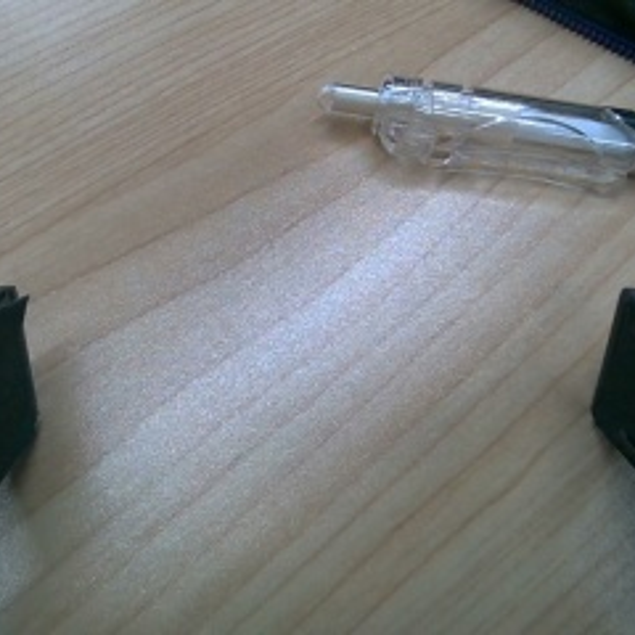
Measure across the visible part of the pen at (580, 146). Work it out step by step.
Actual size: about 1.4 cm
Edge pixels: (575, 183), (586, 107)
Apparent size = sqrt((586 - 575)^2 + (183 - 107)^2) = 77 px
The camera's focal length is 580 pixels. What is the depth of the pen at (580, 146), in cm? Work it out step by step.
Depth = focal length * actual size / apparent size = 580 * 1.4 / 77 = 10.5 cm
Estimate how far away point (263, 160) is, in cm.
11.7
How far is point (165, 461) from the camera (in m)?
0.094
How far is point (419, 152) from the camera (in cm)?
11.6
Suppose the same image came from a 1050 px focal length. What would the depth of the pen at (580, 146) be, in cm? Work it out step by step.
Depth = focal length * actual size / apparent size = 1050 * 1.4 / 77 = 19.1 cm
